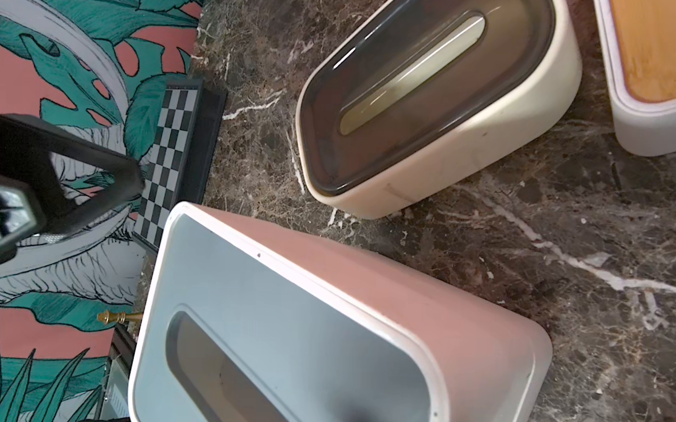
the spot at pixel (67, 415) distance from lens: 65.8 centimetres.
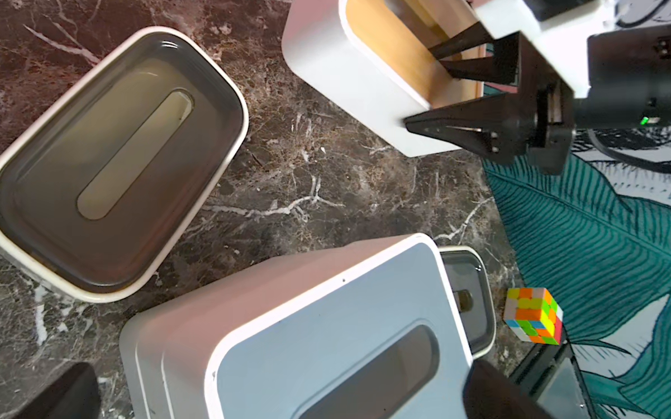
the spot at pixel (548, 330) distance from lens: 63.4 centimetres.
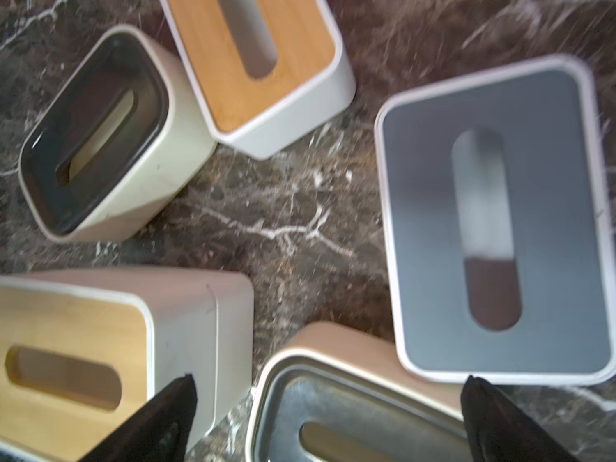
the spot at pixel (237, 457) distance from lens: 29.7 centimetres.
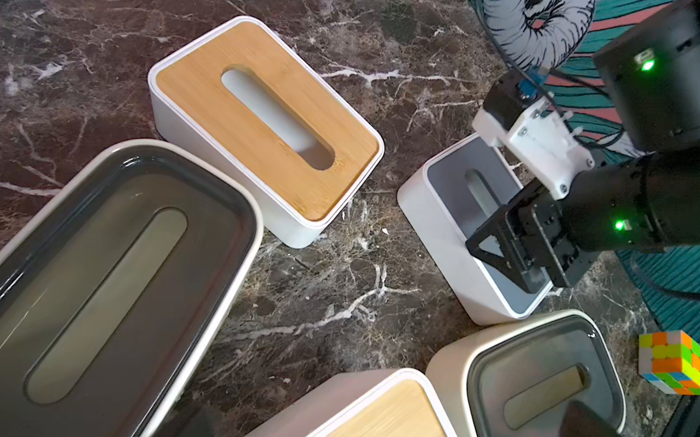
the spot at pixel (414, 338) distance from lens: 36.2 centimetres.
